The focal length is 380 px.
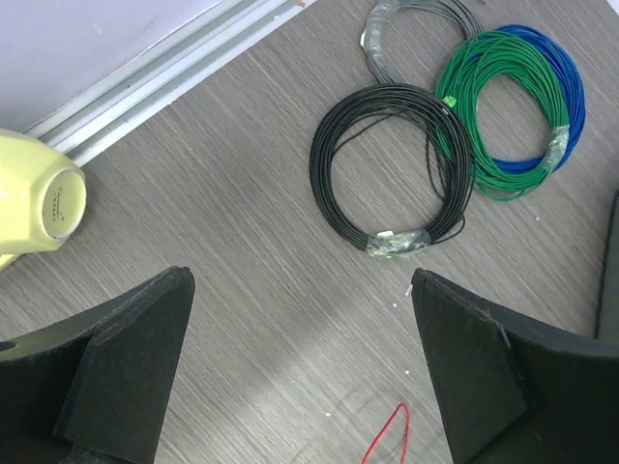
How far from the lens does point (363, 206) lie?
0.320 metres

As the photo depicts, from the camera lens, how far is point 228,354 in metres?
0.288

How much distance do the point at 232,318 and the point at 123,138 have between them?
0.536ft

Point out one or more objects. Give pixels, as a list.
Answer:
- black wire coil [393,174]

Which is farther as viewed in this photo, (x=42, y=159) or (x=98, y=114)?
(x=98, y=114)

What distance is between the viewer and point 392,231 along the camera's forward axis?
1.049ft

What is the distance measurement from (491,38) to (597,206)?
18.8 cm

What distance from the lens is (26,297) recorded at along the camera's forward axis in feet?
0.880

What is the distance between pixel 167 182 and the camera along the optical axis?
0.967ft

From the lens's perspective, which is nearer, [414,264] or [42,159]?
[42,159]

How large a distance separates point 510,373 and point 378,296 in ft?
0.772

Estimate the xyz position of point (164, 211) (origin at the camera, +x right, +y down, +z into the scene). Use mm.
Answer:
(-112, -18, 292)

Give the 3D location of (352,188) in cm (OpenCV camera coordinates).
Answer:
(3.5, -3.9, 32.0)

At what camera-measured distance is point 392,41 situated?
0.343 meters

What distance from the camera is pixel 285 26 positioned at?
0.327m

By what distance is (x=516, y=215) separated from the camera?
0.344 meters

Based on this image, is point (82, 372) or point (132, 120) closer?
point (82, 372)

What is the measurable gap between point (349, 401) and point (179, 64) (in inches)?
11.97
